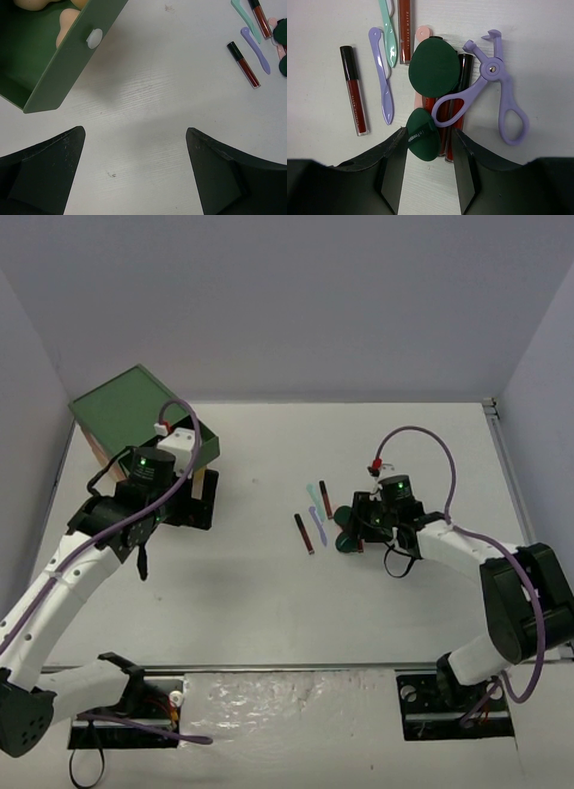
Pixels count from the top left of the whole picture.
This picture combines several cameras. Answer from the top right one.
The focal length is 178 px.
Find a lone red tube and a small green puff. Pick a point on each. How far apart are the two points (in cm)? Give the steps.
Lone red tube: at (354, 96), depth ≈ 19.9 cm
Small green puff: at (421, 144), depth ≈ 16.4 cm
Gap across the image ≈ 9.0 cm
Depth gap = 19.9 - 16.4 = 3.5 cm
Distance = sqrt(gap across the image^2 + depth gap^2) = sqrt(9.0^2 + 3.5^2) = 9.7 cm
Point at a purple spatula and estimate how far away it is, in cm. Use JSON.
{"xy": [383, 84], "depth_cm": 19.1}
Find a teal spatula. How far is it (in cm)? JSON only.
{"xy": [389, 43], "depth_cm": 18.2}
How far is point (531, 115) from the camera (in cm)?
15.0
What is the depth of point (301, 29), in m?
0.225
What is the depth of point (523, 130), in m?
0.153
